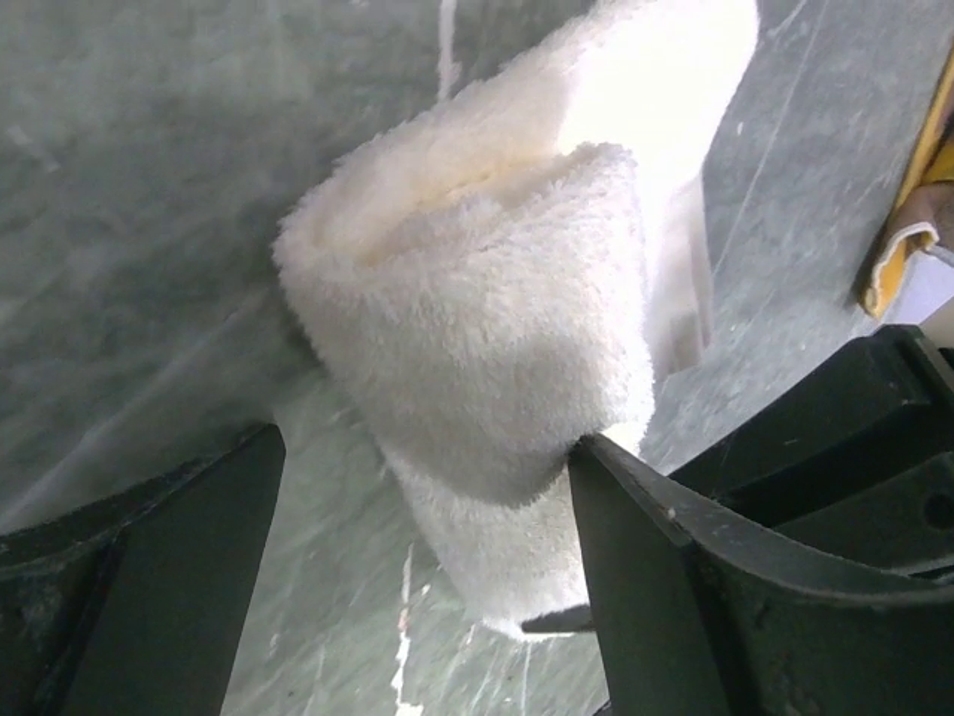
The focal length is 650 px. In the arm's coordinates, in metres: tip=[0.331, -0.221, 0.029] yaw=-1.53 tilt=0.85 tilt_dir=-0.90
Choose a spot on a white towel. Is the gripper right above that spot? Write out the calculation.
White towel: at (489, 254)
Going straight down, the gripper lands at: (420, 437)
Offset right in the picture ≈ 0.005 m
Offset up in the picture ≈ 0.046 m
Picture right, in the arm's axes = (cos(yaw), sin(yaw)) = (cos(-1.53), sin(-1.53)) = (0.041, -0.999)
Picture up, in the arm's axes = (-sin(yaw), cos(yaw)) = (0.999, 0.041)
Move = offset right * picture right + offset up * picture up = 0.005 * (0.041, -0.999) + 0.046 * (0.999, 0.041) = (0.046, -0.003) m
Goal = tip + move = (0.331, -0.221) + (0.046, -0.003) = (0.377, -0.224) m
Length of the move = sqrt(0.046^2 + (-0.003)^2) = 0.046 m
Lined up (within 0.02 m)? 0.046 >= 0.02, so no
